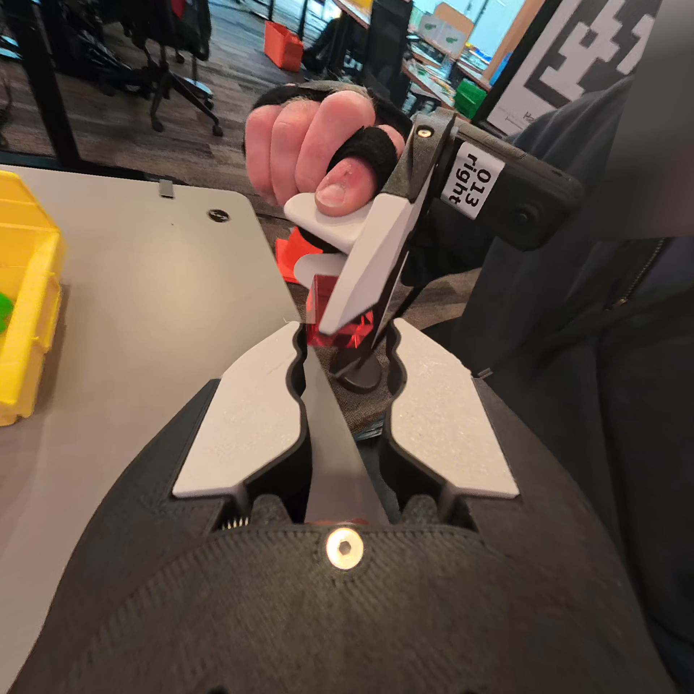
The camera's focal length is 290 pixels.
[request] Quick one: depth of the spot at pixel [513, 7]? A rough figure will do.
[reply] 317 centimeters
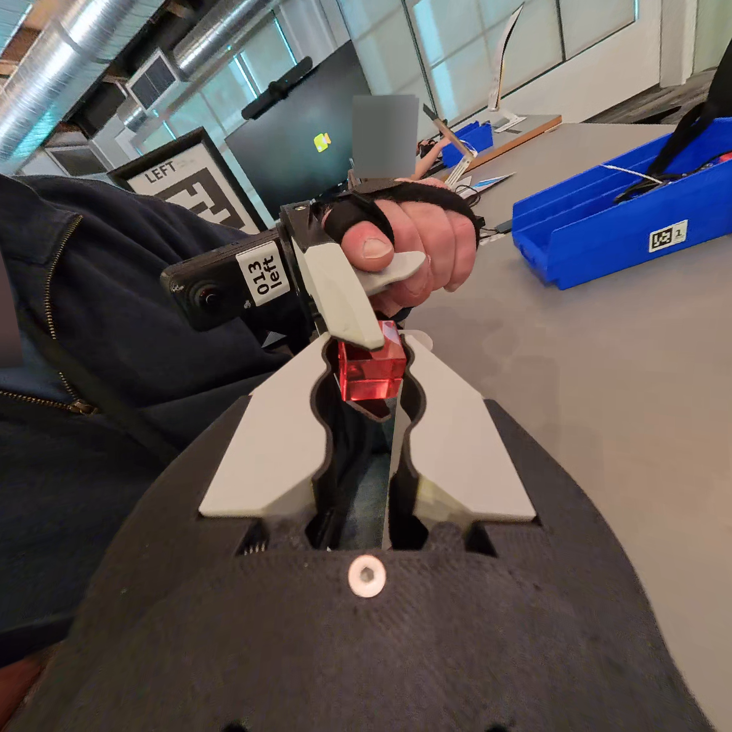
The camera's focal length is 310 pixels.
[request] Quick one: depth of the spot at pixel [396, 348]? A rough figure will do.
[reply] 12 centimeters
